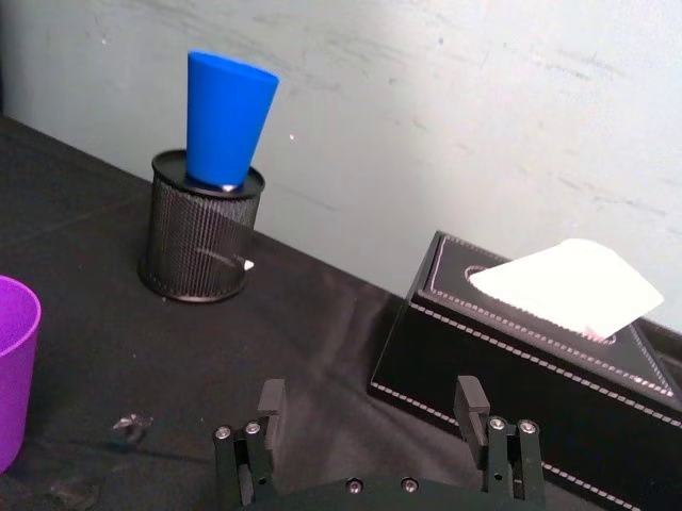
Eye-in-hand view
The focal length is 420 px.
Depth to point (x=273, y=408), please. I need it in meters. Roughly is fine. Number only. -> 0.15
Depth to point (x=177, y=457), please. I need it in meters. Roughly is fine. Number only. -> 0.22
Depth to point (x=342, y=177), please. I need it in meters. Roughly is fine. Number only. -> 0.70
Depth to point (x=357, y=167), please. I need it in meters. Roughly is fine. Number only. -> 0.68
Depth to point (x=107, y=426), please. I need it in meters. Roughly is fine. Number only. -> 0.23
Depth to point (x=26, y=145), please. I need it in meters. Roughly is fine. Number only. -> 0.47
